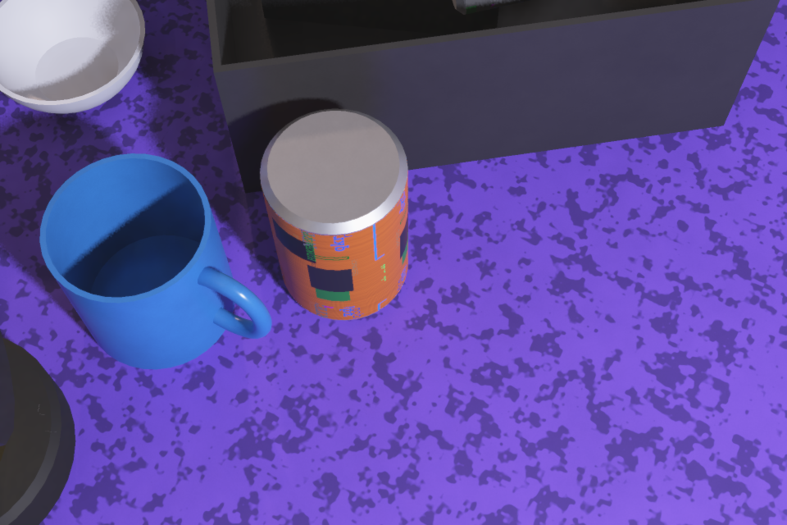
Prompt: How far away from the viewer does the mug located at (138, 251) sit?
Options: 1142 mm | 642 mm | 361 mm | 203 mm
Response: 642 mm

Prompt: How far away from the viewer does the bowl located at (68, 52) sit?
Options: 710 mm | 1556 mm | 324 mm
Response: 710 mm

Prompt: How far away from the viewer does the surface at (354, 75) sit?
Options: 577 mm | 1194 mm
Response: 577 mm

